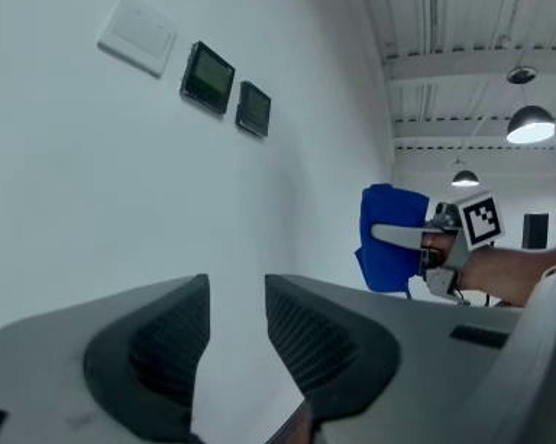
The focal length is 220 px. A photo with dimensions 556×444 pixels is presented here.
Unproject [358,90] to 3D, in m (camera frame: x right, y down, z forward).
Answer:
(0.498, -0.733, 1.111)

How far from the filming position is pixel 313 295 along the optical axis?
9.5 centimetres

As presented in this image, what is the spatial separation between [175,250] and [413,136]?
4744mm

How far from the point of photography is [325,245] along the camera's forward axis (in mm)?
809

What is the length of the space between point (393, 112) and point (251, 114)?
428.7cm

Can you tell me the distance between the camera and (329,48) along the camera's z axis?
2.320 feet

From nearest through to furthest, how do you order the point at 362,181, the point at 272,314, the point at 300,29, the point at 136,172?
the point at 272,314 → the point at 136,172 → the point at 300,29 → the point at 362,181

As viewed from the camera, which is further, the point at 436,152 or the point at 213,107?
the point at 436,152

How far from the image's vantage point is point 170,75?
0.728ft

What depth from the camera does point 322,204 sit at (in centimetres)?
73.8

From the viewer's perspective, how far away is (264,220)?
461 millimetres

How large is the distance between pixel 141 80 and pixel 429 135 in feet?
15.70

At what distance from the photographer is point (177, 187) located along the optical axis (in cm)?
27.2

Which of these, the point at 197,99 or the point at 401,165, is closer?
the point at 197,99

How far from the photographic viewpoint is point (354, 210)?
1.15 meters

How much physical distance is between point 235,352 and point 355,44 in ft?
5.44

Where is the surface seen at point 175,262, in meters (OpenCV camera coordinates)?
(-0.141, 0.063, 0.293)

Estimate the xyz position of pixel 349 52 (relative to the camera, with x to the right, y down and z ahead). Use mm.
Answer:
(440, -895, 971)

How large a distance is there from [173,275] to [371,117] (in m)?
1.69

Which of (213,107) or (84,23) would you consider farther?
(213,107)

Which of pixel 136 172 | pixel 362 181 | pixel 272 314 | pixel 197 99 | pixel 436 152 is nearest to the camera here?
pixel 272 314

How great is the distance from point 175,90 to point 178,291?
0.27 metres

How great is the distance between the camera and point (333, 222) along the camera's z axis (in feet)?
2.83
